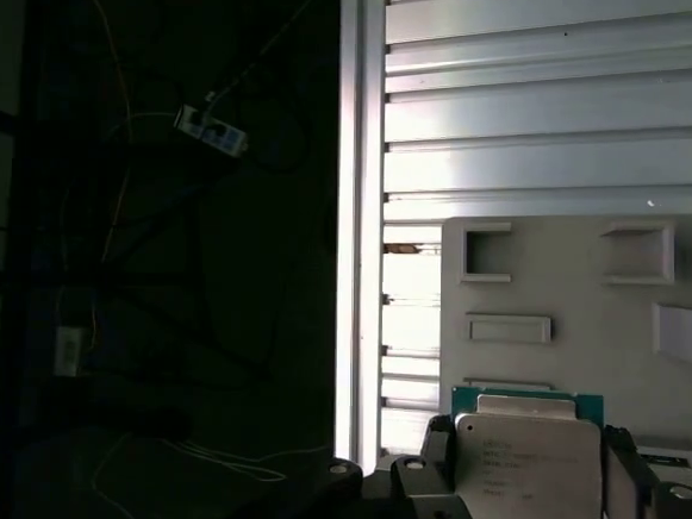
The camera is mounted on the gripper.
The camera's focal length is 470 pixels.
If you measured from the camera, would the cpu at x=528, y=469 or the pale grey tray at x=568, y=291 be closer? the cpu
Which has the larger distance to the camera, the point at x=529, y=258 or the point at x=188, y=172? the point at x=188, y=172
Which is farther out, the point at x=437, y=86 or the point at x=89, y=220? the point at x=89, y=220
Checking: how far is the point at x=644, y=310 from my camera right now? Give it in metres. about 0.310 m
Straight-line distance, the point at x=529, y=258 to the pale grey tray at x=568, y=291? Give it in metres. about 0.034 m
